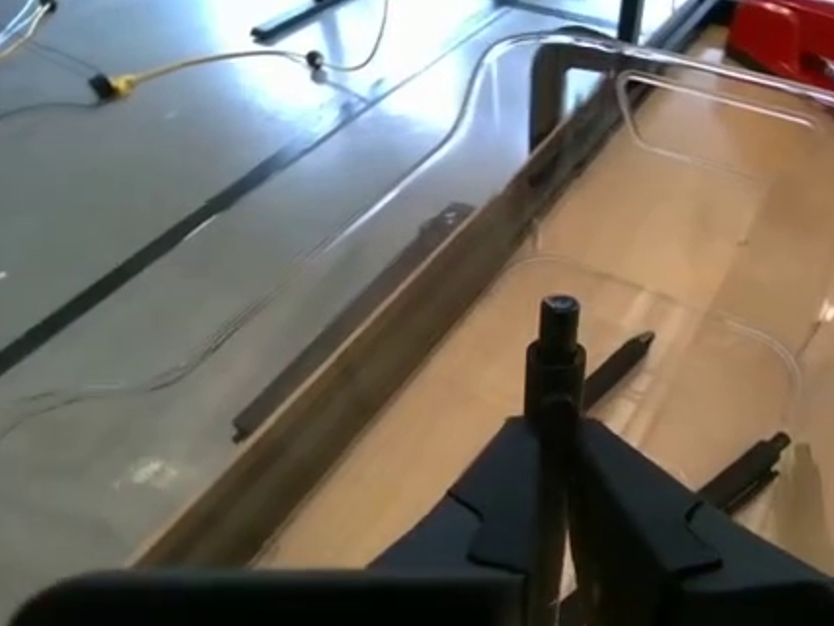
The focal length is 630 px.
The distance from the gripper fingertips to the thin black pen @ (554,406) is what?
0.012 m
